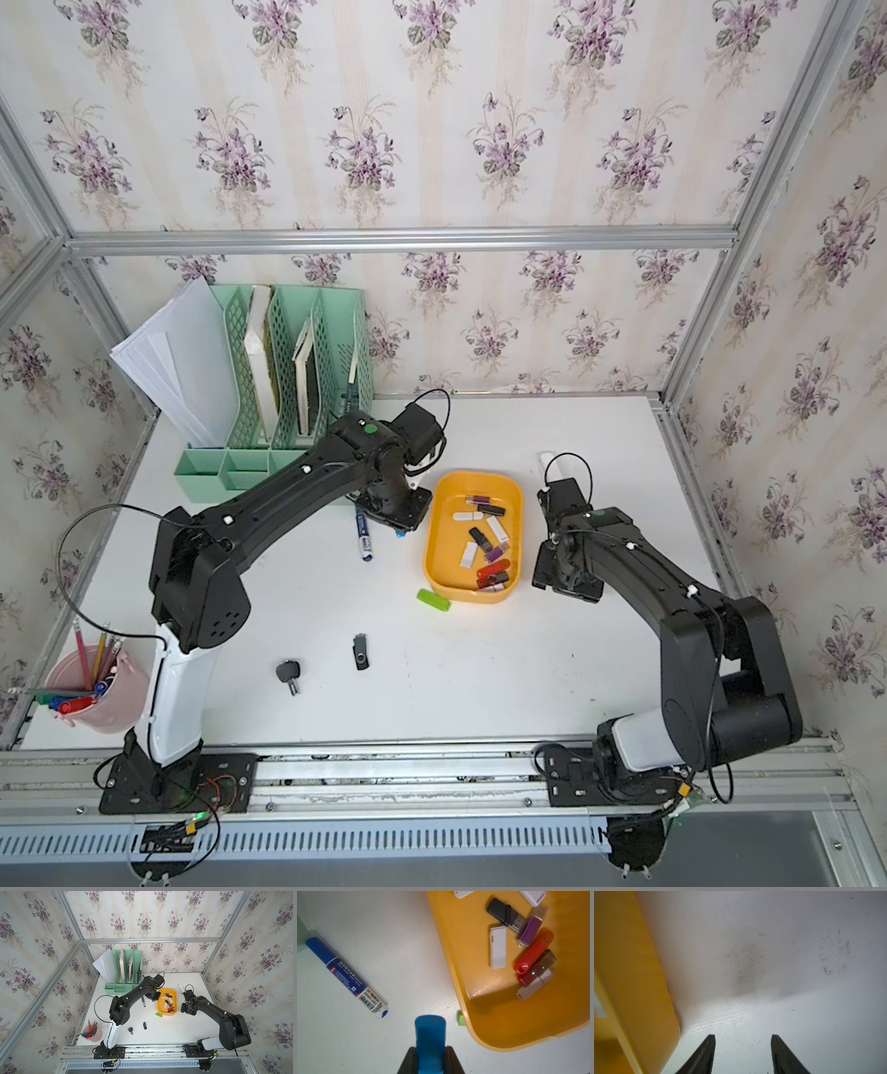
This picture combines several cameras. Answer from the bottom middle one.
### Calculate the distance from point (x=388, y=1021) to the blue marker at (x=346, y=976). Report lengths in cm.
Approximately 8.8 centimetres.

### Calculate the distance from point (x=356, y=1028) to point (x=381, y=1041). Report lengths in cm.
Approximately 4.4 centimetres.

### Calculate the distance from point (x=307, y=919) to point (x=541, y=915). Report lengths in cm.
Approximately 29.0 centimetres.

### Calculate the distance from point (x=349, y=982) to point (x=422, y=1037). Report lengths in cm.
Approximately 14.6 centimetres.

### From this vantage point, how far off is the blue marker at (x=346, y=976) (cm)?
Approximately 17.2 centimetres.

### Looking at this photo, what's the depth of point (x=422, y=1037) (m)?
Approximately 0.082 metres.

